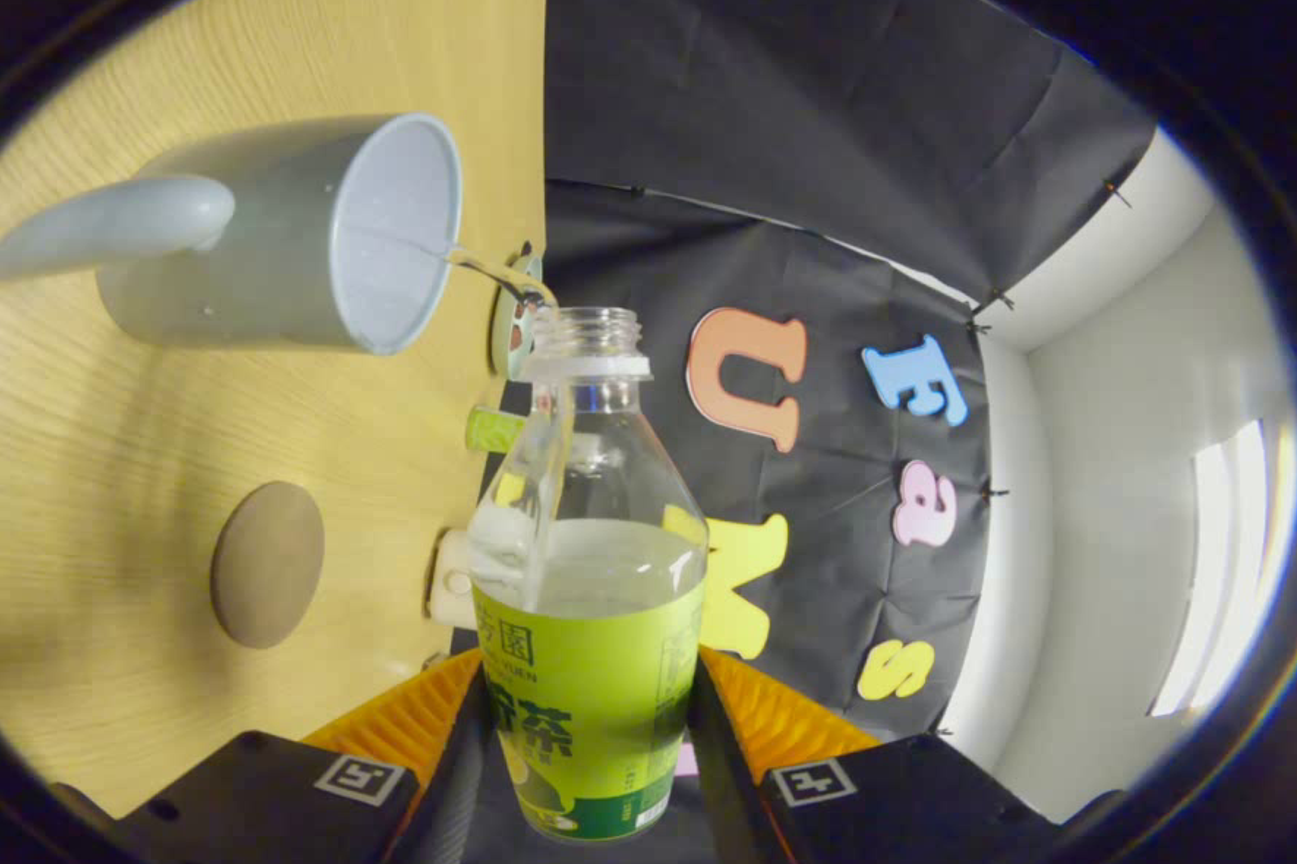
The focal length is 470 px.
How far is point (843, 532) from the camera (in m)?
0.907
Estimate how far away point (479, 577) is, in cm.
10.6
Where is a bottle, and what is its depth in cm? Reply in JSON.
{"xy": [587, 535], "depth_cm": 10.0}
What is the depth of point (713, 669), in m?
0.120
